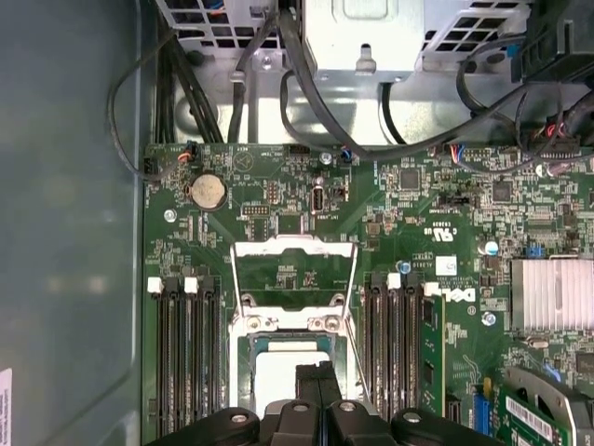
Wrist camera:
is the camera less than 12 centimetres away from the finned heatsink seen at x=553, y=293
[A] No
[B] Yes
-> A
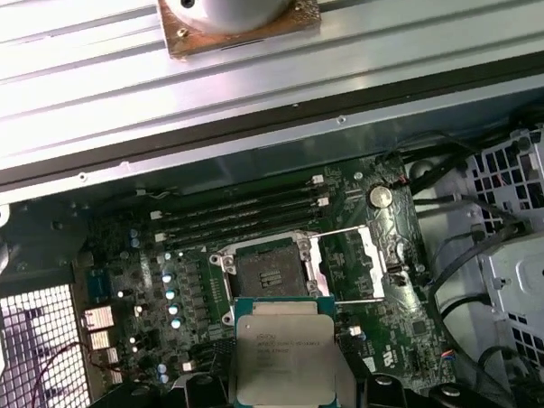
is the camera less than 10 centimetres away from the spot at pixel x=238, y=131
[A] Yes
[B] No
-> B
